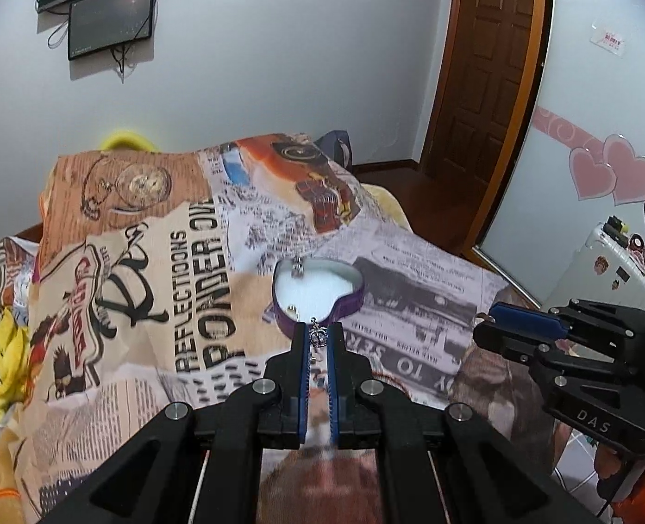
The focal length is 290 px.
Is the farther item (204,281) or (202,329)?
(204,281)

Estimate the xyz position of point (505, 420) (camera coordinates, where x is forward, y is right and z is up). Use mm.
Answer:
(190, 167, -144)

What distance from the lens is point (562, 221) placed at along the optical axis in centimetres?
83.2

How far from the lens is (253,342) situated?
0.27 metres

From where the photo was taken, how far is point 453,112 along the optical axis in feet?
5.51

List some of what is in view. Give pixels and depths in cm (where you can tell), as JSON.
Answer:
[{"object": "wooden door", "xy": [491, 77], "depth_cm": 130.7}, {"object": "small silver crown pendant", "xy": [317, 338]}, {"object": "bedspread", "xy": [157, 258], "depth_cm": 31.9}, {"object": "purple heart-shaped tin", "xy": [319, 286], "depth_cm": 30.8}]

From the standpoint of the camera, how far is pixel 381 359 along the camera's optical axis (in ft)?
0.83

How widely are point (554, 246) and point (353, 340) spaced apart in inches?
44.41

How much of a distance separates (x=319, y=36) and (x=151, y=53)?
0.86m

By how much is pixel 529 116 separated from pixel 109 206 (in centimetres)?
139.7

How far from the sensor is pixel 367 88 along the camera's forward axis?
1.55m

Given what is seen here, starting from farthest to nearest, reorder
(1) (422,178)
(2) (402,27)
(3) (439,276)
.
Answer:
(1) (422,178), (2) (402,27), (3) (439,276)

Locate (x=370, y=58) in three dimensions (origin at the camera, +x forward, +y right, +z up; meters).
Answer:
(1.406, 0.296, 1.247)

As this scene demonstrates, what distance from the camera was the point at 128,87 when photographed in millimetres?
867

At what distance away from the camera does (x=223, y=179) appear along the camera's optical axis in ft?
2.12

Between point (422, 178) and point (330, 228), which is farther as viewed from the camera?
point (422, 178)

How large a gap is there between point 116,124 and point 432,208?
1.89 meters

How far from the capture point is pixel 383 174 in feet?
6.79
